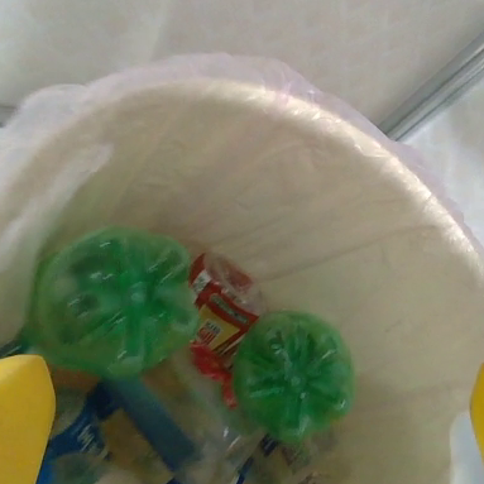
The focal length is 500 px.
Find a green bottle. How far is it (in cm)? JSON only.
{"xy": [111, 311], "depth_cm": 18.6}
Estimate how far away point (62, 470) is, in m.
0.247
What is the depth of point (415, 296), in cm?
29.8
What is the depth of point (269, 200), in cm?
31.8
